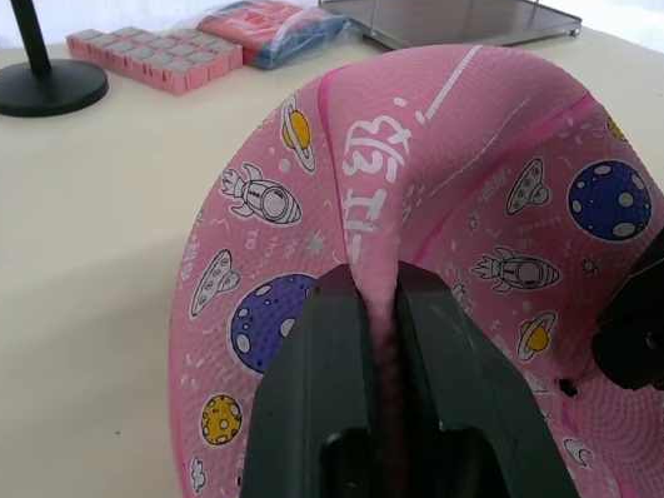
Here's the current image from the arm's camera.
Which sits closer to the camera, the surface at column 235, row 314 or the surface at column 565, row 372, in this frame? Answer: the surface at column 235, row 314
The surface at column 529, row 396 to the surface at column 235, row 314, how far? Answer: 69 millimetres
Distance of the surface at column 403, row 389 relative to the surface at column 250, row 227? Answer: 64 millimetres
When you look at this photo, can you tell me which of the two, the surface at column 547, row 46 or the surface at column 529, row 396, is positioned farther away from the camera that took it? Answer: the surface at column 547, row 46
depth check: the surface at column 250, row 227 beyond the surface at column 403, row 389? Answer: yes
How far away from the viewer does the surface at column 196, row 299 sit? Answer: 121 millimetres
